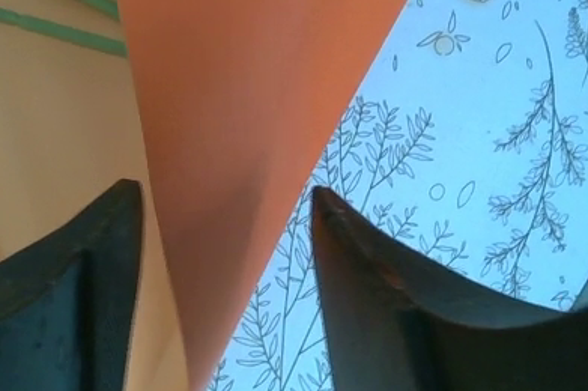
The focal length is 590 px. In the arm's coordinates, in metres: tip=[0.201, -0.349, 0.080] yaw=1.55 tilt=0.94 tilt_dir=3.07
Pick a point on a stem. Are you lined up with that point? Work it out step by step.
Stem: pixel (30, 23)
Going straight down, the gripper lands at: (214, 184)
Offset right in the picture ≈ -0.066 m
Offset up in the picture ≈ 0.059 m
Picture right, in the arm's axes = (cos(yaw), sin(yaw)) = (cos(1.55), sin(1.55)) = (0.021, 1.000)
Picture up, in the arm's axes = (-sin(yaw), cos(yaw)) = (-1.000, 0.021)
Move = offset right · picture right + offset up · picture up = -0.066 · (0.021, 1.000) + 0.059 · (-1.000, 0.021) = (-0.060, -0.065) m
Goal = tip + move = (0.201, -0.349) + (-0.060, -0.065) = (0.141, -0.414) m
Distance to move = √((-0.060)² + (-0.065)²) = 0.088 m
Lined up (within 0.02 m)? 0.088 ≥ 0.02, so no
